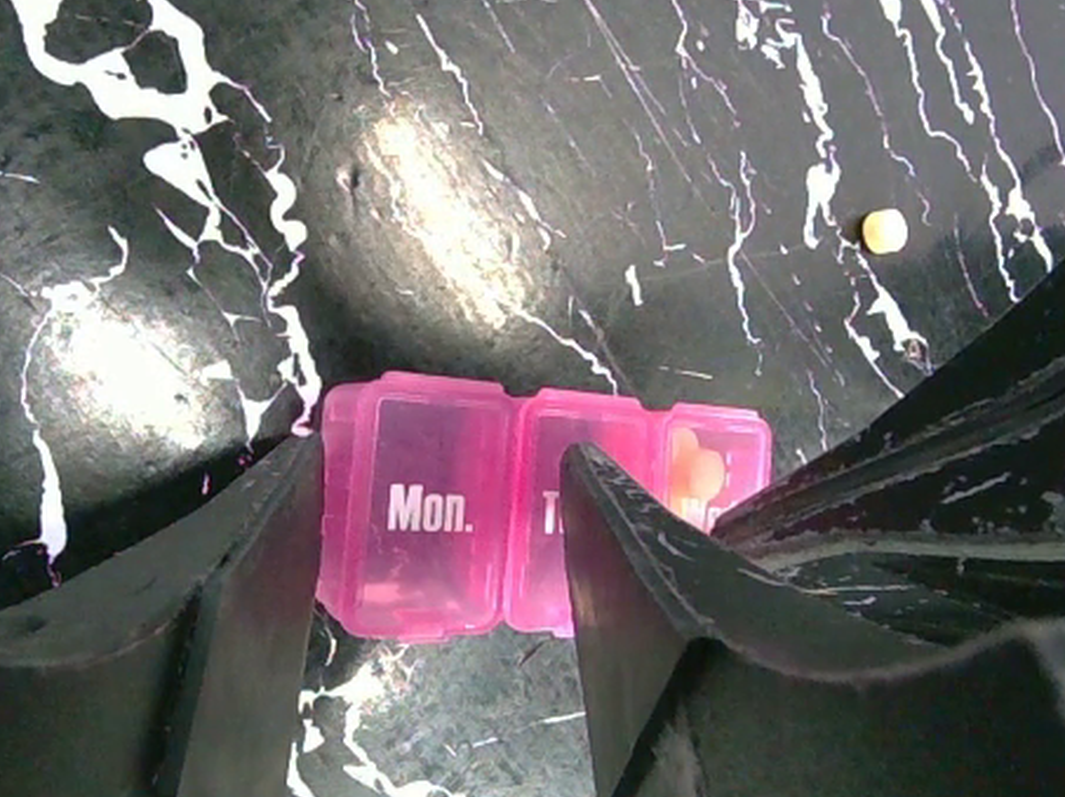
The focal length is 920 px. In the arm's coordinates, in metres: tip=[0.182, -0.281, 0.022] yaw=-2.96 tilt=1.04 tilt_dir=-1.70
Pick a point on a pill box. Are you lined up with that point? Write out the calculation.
Pill box: at (443, 466)
Where the gripper would land if it went straight down: (438, 466)
Error right in the image ~ -0.003 m
Error up in the image ~ 0.001 m
Image right, in the arm's axes = (cos(yaw), sin(yaw)) = (cos(-2.96), sin(-2.96)) = (-0.984, -0.181)
Image up, in the arm's axes = (-sin(yaw), cos(yaw)) = (0.181, -0.984)
Move = error right * image right + error up * image up = -0.003 * (-0.984, -0.181) + 0.001 * (0.181, -0.984) = (0.003, 0.000) m
New position = tip + move = (0.182, -0.281) + (0.003, 0.000) = (0.185, -0.281) m
Length of the move = sqrt(0.003**2 + 0.000**2) = 0.003 m
Lined up (within 0.02 m)? 0.003 < 0.02, so yes
